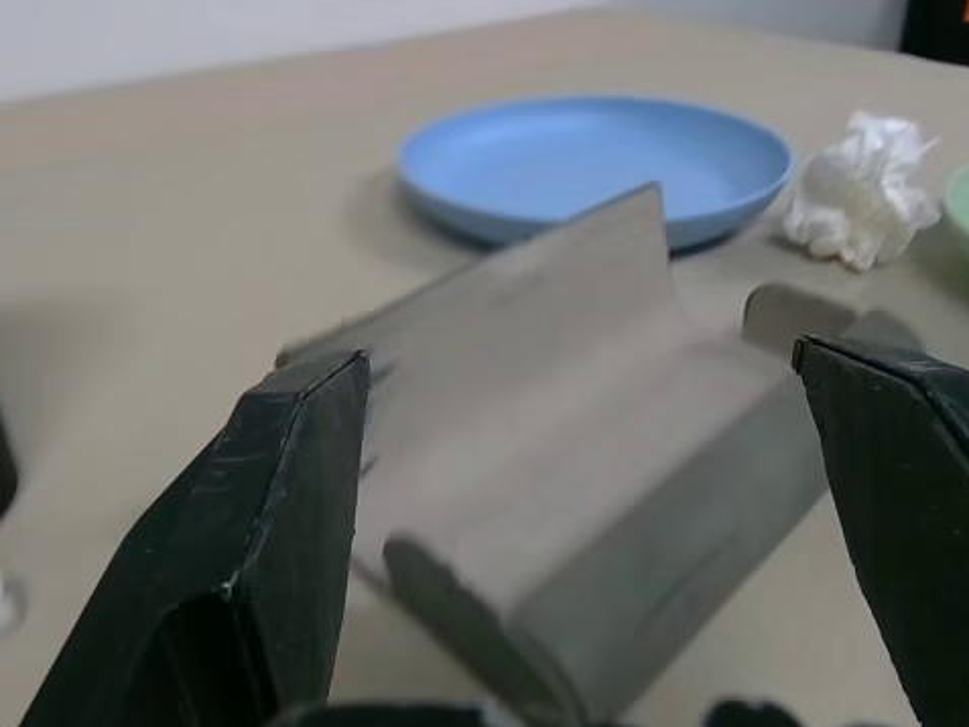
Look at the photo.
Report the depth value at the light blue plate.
about 418 mm
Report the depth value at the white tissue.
about 316 mm
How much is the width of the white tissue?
about 61 mm
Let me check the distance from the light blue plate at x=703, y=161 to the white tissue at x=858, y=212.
about 114 mm
